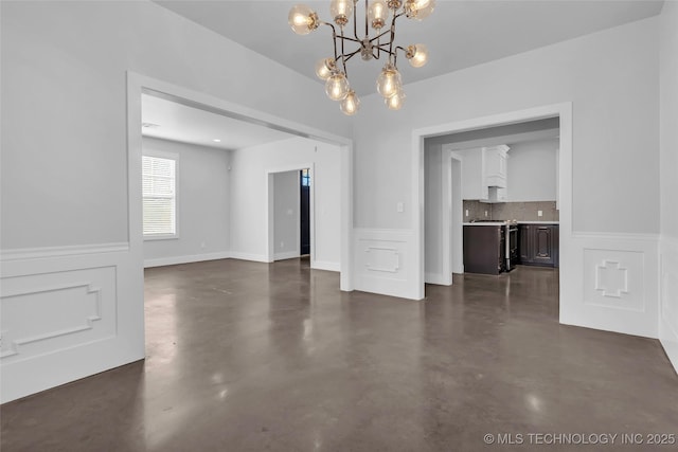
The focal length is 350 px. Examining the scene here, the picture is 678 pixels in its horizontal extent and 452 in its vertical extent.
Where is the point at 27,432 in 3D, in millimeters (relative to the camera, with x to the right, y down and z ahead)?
(-1574, 1042, 1741)

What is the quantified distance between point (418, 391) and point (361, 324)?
1.35m

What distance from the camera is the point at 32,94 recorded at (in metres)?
2.15

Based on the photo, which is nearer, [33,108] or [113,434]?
[113,434]

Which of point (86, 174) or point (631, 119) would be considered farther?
point (631, 119)

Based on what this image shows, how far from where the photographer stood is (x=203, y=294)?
4.77 meters

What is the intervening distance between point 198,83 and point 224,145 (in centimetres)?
552

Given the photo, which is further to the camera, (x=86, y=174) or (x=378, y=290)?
(x=378, y=290)

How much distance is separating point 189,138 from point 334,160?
3.24 metres

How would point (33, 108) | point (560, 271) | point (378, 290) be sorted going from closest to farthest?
point (33, 108) → point (560, 271) → point (378, 290)

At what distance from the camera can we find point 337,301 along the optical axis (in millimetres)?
4410

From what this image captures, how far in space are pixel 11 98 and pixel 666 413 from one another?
13.7 feet

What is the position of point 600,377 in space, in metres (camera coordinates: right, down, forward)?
(1.75, 1.02, 2.31)

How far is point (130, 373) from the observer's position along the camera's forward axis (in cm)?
241

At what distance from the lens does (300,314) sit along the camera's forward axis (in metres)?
3.79

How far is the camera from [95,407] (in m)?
1.97

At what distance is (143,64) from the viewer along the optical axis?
2695 mm

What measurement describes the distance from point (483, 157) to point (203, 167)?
251 inches

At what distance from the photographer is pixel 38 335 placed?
2.17 meters

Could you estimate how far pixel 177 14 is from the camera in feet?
9.64

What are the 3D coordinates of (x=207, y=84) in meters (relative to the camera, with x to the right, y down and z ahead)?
(-1.20, -1.29, 3.14)

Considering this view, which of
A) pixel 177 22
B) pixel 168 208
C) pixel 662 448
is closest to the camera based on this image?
pixel 662 448

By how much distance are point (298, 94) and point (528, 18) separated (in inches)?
96.1
